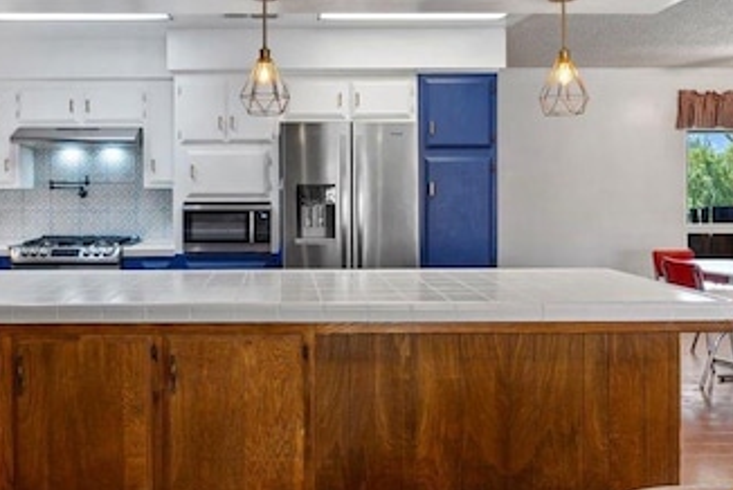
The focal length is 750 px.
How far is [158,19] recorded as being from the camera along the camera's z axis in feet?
15.6

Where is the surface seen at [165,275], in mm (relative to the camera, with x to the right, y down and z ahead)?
(-927, 137, 3388)

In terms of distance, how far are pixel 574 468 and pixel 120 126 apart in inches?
147

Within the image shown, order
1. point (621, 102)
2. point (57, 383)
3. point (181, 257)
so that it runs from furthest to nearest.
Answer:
1. point (621, 102)
2. point (181, 257)
3. point (57, 383)

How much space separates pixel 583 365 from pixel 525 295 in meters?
0.39

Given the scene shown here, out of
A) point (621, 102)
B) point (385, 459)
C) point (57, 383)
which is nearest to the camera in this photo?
point (57, 383)

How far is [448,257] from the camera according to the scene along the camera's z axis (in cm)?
522

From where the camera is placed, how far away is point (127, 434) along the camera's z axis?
2.61m

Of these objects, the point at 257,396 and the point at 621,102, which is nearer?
the point at 257,396

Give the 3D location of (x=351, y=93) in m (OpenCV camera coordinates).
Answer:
(-0.11, -1.04, 5.08)

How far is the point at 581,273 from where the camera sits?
376cm

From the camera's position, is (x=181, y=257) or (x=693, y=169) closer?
(x=181, y=257)

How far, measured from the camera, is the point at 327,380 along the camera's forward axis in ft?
9.99

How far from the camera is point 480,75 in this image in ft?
16.9

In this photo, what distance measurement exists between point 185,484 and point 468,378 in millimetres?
1153

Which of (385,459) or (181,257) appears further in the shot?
(181,257)

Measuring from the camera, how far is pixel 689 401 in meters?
4.86

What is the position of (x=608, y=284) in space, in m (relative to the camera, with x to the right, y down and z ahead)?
(1.00, 0.16, 3.34)

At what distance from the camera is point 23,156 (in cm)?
528

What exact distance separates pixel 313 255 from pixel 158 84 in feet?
5.50

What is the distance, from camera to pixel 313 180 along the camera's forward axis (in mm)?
5031

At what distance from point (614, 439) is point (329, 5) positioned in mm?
2125

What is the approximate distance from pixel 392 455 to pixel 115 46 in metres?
3.57
